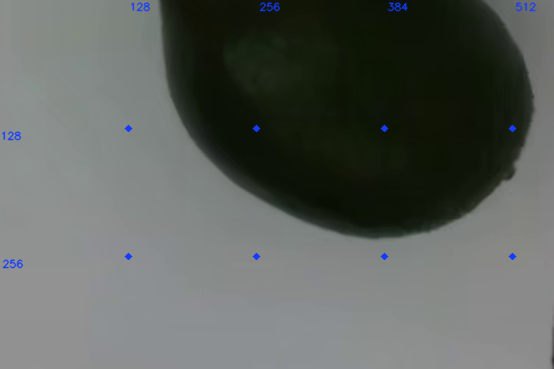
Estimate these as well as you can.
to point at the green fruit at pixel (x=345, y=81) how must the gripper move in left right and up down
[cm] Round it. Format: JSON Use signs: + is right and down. {"right_cm": 3, "down_cm": 0}
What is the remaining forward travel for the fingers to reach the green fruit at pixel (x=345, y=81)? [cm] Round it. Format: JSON {"value_cm": 6}
